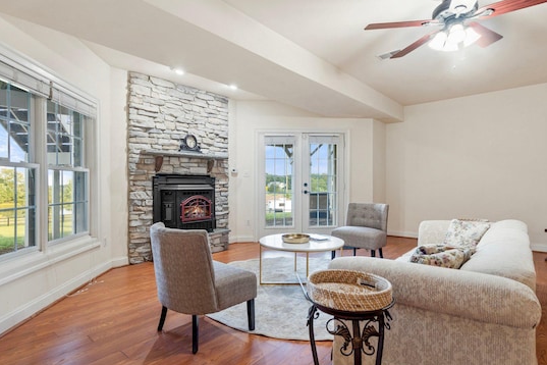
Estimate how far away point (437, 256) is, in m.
1.867
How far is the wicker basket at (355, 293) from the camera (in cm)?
139.8
